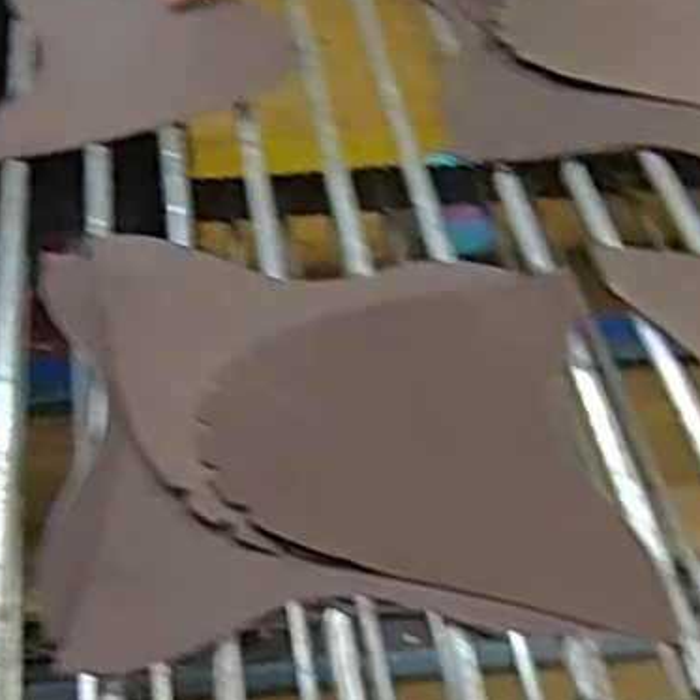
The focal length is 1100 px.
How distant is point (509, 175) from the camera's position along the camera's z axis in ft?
2.709

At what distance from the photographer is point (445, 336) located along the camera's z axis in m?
0.690

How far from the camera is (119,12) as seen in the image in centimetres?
93.8

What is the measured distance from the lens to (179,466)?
58.5 centimetres

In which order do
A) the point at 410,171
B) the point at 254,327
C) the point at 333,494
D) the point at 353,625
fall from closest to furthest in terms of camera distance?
the point at 353,625 → the point at 333,494 → the point at 254,327 → the point at 410,171

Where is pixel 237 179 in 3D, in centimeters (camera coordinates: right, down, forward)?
(-8.1, -12.2, 79.9)

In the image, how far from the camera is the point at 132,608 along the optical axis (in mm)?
524

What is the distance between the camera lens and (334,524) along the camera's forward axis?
58.9cm

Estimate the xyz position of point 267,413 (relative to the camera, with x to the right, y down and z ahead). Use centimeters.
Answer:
(-4.7, 3.6, 62.1)

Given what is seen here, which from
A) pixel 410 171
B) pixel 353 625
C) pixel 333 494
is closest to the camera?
pixel 353 625

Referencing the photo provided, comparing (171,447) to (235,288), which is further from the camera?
(235,288)

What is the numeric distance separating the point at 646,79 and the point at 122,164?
0.409 metres

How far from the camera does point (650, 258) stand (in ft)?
2.484

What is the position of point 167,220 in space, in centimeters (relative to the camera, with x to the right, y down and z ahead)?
(-12.3, -8.7, 74.5)

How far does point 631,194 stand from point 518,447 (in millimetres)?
255

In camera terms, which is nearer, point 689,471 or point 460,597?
point 460,597

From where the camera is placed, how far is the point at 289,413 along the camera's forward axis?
62.5 centimetres

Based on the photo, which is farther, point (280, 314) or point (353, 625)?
point (280, 314)

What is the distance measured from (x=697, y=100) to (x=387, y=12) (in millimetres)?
258

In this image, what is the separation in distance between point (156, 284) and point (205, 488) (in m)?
0.161

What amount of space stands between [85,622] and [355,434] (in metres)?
0.191

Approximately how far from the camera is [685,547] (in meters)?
0.595

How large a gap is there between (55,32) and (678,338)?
1.805 ft
